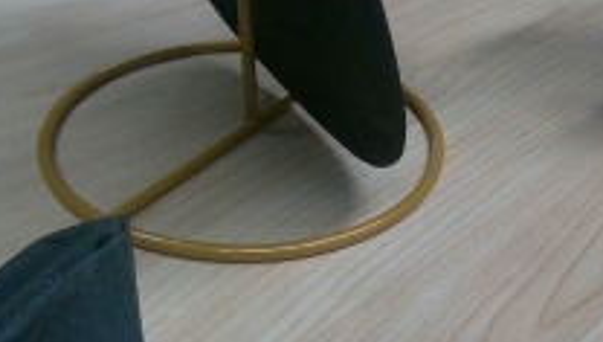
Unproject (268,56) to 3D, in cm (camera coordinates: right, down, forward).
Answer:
(-1.2, -4.6, 26.1)

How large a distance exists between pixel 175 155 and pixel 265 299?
0.281 ft

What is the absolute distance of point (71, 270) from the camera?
78 millimetres

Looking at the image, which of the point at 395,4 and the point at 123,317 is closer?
the point at 123,317

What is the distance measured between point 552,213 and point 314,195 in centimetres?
8.9

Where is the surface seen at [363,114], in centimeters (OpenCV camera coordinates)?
(2.0, -1.8, 20.1)

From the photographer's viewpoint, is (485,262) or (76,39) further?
(76,39)

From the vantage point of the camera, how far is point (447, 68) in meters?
0.33

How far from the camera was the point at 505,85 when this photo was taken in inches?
12.31

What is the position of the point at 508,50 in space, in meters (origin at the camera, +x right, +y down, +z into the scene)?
(0.116, -0.067, 0.348)

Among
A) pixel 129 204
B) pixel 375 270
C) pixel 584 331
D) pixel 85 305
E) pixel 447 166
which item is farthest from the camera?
pixel 447 166

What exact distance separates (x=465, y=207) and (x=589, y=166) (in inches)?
2.64

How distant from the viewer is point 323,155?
25.5 centimetres

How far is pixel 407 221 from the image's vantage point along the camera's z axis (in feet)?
0.73

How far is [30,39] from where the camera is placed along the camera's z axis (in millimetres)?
333

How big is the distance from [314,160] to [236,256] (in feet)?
0.21

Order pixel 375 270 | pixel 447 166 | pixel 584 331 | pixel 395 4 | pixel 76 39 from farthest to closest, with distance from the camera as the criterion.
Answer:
pixel 395 4 → pixel 76 39 → pixel 447 166 → pixel 375 270 → pixel 584 331

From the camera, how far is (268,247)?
0.20 m

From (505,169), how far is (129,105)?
162 millimetres

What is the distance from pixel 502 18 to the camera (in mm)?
386

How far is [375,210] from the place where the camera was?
0.743 ft

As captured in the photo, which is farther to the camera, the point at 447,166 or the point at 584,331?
the point at 447,166

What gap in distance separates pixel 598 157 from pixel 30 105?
0.795 ft
